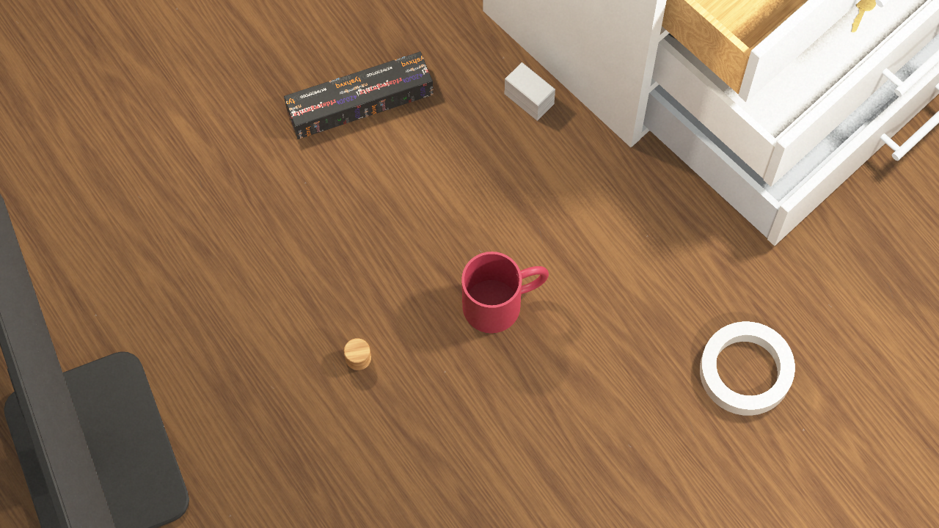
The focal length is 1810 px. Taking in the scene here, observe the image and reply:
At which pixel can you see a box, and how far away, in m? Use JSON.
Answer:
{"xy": [359, 94], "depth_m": 2.257}

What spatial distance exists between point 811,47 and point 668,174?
239 millimetres

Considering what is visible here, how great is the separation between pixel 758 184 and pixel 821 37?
7.72 inches

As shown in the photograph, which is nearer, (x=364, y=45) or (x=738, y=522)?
(x=738, y=522)

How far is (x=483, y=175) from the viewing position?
88.89 inches

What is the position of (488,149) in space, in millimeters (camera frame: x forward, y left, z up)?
(2271, -23, 143)

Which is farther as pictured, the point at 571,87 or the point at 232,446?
the point at 571,87

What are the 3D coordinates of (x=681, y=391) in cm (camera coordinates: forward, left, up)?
(215.2, -25.2, -15.2)

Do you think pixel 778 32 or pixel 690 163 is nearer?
pixel 778 32

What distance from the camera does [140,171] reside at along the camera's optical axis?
2.263 metres

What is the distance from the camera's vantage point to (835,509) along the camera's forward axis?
6.883ft

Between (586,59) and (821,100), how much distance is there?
0.993 ft

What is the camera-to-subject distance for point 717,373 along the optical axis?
2.135m

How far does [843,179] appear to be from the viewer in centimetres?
221.9

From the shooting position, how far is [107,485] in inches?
82.82

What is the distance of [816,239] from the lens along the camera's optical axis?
2.223m

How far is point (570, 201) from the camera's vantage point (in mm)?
2244

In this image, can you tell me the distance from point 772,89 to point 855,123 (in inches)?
6.92
